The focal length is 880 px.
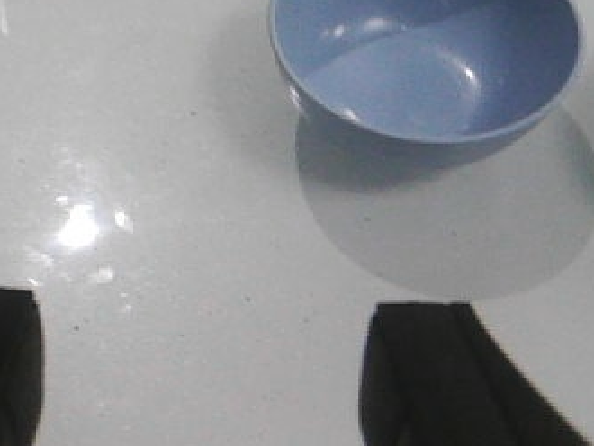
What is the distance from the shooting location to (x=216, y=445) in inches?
13.54

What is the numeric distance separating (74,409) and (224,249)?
0.092 meters

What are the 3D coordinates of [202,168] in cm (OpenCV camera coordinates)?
(-4.4, -2.5, 40.8)

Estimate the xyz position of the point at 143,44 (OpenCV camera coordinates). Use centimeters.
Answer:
(-7.9, -9.2, 44.6)

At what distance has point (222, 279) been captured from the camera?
1.244ft

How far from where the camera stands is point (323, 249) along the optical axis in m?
0.390

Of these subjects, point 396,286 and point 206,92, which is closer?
point 396,286

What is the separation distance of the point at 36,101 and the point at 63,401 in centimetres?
15.4

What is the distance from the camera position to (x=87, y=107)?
42.3 centimetres

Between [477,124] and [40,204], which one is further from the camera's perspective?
[477,124]

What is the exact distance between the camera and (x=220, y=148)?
0.415m

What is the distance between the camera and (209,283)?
37.8cm

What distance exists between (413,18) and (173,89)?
12.6 centimetres

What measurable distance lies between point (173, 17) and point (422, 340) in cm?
38.0

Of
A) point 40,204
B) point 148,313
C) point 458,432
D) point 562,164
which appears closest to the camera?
point 458,432

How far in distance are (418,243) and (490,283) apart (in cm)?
3.4

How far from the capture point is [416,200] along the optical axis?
406mm

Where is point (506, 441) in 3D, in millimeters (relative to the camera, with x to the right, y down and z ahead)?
(20, 21, 91)

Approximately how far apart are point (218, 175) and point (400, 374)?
31.2 centimetres

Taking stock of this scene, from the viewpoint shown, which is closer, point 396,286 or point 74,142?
point 396,286

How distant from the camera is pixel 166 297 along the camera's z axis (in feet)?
1.224

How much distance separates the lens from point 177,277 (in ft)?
1.241

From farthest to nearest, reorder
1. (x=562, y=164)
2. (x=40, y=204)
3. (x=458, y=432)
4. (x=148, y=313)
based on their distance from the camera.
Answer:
(x=562, y=164), (x=40, y=204), (x=148, y=313), (x=458, y=432)
